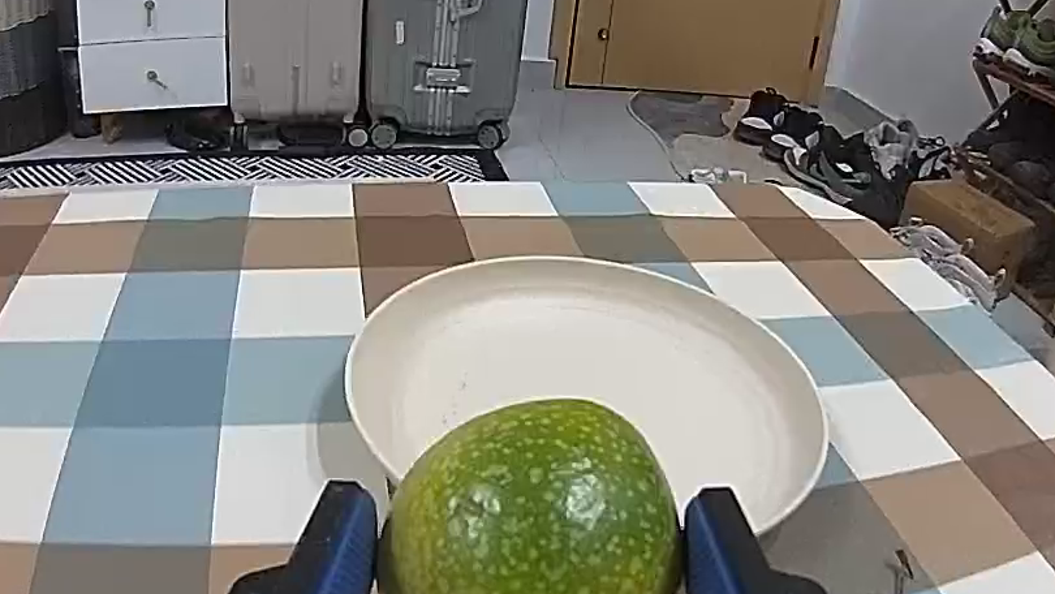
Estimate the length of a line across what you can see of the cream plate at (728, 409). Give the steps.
Real size ≈ 20.1 cm
Edges: (350, 351), (827, 416)
Size in the image = √((827 − 350)² + (416 − 351)²) = 481 px
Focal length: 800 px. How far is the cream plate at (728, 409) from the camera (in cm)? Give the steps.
Depth = focal length × real size ÷ size in the image = 800 × 20.1 ÷ 481 = 33.4 cm
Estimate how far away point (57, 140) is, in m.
1.60
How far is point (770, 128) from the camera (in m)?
1.95
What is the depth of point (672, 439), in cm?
33.0
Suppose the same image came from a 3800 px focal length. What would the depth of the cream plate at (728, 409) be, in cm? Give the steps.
Depth = focal length × real size ÷ size in the image = 3800 × 20.1 ÷ 481 = 158.8 cm
